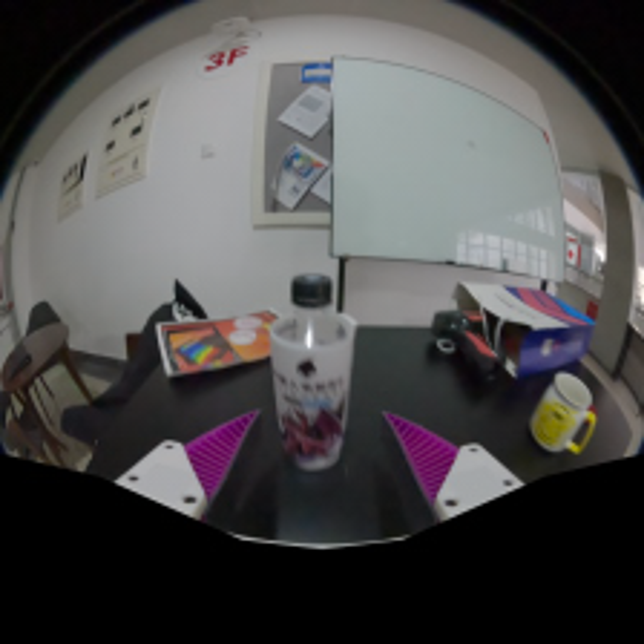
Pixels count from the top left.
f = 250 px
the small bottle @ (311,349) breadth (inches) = 2
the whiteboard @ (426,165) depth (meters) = 0.69
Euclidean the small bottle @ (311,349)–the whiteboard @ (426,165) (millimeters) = 850
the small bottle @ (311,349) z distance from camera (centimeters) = 17
